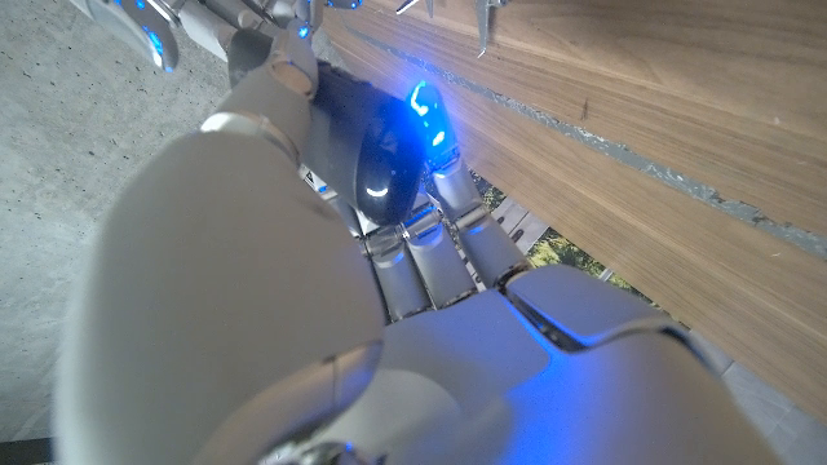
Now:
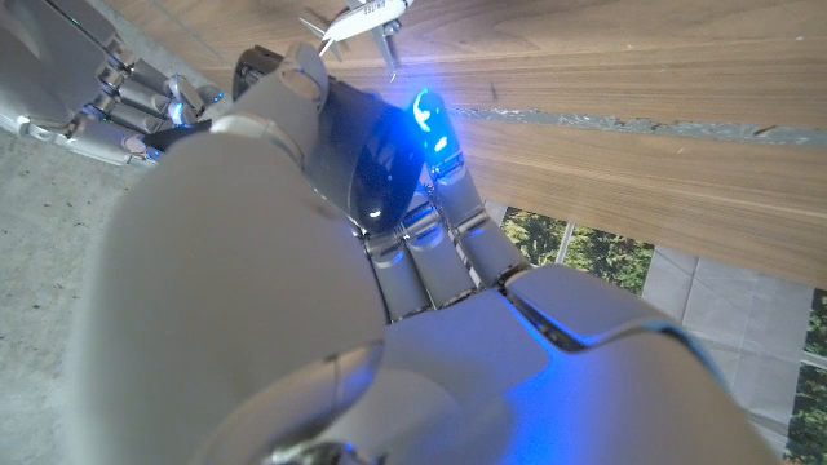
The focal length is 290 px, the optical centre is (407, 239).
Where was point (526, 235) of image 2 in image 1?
[557, 262]
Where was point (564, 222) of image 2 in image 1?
[602, 266]
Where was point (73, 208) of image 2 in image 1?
[139, 73]
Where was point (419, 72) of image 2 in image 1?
[510, 58]
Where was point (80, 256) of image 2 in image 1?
[135, 120]
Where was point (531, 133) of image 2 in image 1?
[608, 168]
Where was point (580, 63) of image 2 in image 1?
[703, 118]
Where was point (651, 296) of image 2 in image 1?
hidden
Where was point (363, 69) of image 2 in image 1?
[452, 32]
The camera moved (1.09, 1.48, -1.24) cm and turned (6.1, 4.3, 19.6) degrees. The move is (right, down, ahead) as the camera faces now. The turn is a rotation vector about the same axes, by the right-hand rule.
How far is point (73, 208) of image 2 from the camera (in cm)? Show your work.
Same point in image 1: (139, 73)
Lens distortion: small, but non-square pixels can throw off triangulation
Depth by eye ≈ 61.2 cm
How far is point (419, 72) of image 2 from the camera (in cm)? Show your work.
Same point in image 1: (510, 58)
Lens distortion: small, but non-square pixels can throw off triangulation
Depth by eye ≈ 31.1 cm
